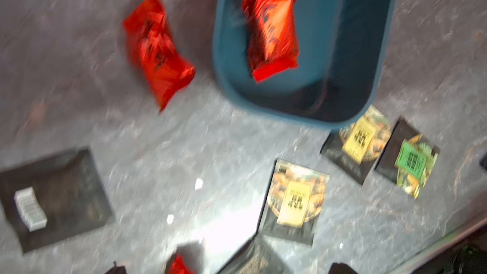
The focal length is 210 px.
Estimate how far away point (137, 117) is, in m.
0.222
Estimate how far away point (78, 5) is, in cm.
20.2
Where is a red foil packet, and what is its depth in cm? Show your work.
Location: (169, 73)
Edges: (135, 9), (176, 91)
Span in pixels = sqrt((176 - 135)^2 + (91 - 9)^2) = 92 px
Actual span: about 8.4 cm
Distance from the camera = focal length * actual span / span in pixels = 210 * 8.4 / 92 = 19.2 cm
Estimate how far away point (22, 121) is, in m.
0.201
